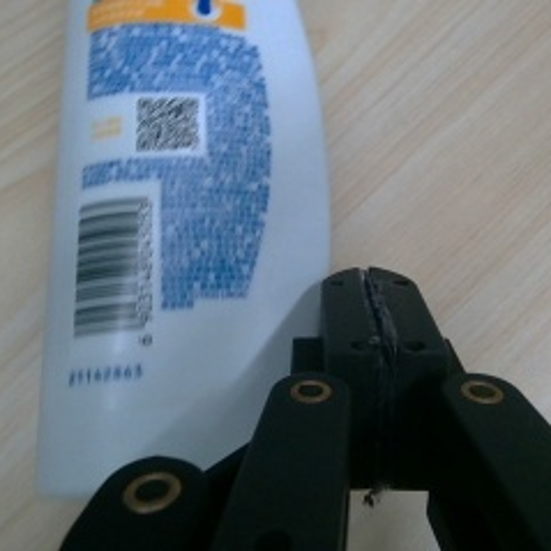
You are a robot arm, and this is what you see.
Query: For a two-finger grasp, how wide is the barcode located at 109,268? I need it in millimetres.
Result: 15 mm
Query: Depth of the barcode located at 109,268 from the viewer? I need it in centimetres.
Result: 9.5 cm
